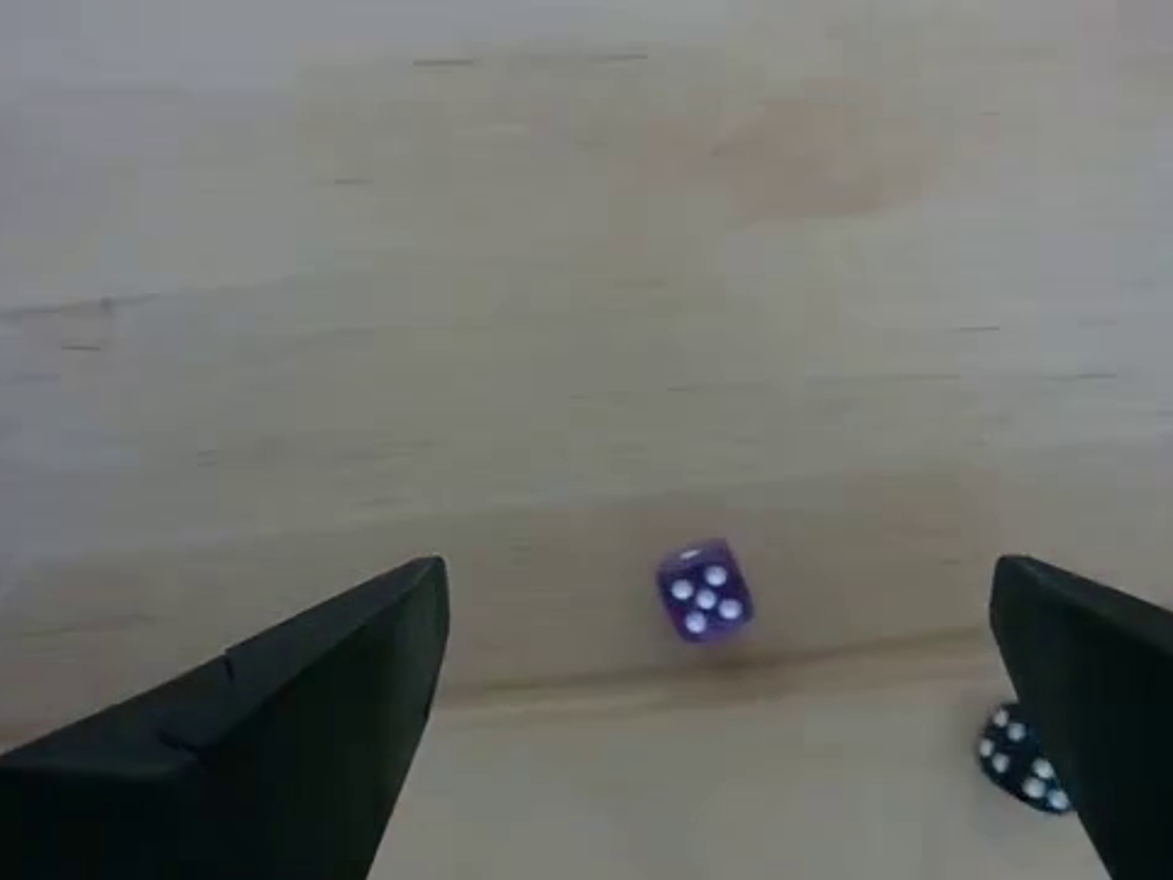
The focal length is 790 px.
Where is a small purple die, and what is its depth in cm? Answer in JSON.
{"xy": [705, 590], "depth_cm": 13.3}
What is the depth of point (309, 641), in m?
0.08
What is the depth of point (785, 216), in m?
0.14
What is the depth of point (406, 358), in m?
0.14
